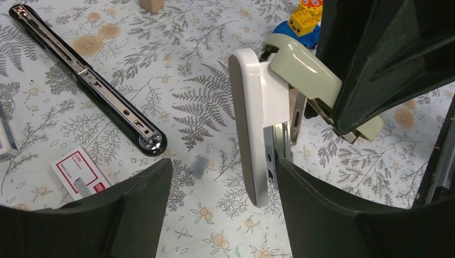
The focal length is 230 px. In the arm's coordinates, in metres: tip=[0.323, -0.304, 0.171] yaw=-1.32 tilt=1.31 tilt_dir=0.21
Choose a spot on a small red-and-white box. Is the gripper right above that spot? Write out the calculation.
Small red-and-white box: pixel (80, 172)
Going straight down, the gripper lands at: (204, 198)
Gap right in the image ≈ -0.144 m
Gap up in the image ≈ 0.021 m
Image right, in the arm's axes = (cos(yaw), sin(yaw)) = (cos(-1.32), sin(-1.32)) = (0.248, -0.969)
Image up, in the arm's axes = (-sin(yaw), cos(yaw)) = (0.969, 0.248)
Move = gap right × image right + gap up × image up = -0.144 × (0.248, -0.969) + 0.021 × (0.969, 0.248) = (-0.015, 0.145) m
Target = tip + move = (0.323, -0.304) + (-0.015, 0.145) = (0.308, -0.159) m
Length of the move = √((-0.015)² + 0.145²) = 0.146 m
Lined up (within 0.02 m)? 0.146 ≥ 0.02, so no
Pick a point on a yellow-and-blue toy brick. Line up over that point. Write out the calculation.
Yellow-and-blue toy brick: pixel (300, 21)
Going straight down, the gripper lands at: (204, 198)
Gap right in the image ≈ 0.132 m
Gap up in the image ≈ 0.266 m
Image right, in the arm's axes = (cos(yaw), sin(yaw)) = (cos(-1.32), sin(-1.32)) = (0.248, -0.969)
Image up, in the arm's axes = (-sin(yaw), cos(yaw)) = (0.969, 0.248)
Move = gap right × image right + gap up × image up = 0.132 × (0.248, -0.969) + 0.266 × (0.969, 0.248) = (0.290, -0.062) m
Target = tip + move = (0.323, -0.304) + (0.290, -0.062) = (0.613, -0.366) m
Length of the move = √(0.290² + (-0.062)²) = 0.297 m
Lined up to begin with (within 0.02 m)? 0.297 ≥ 0.02, so no
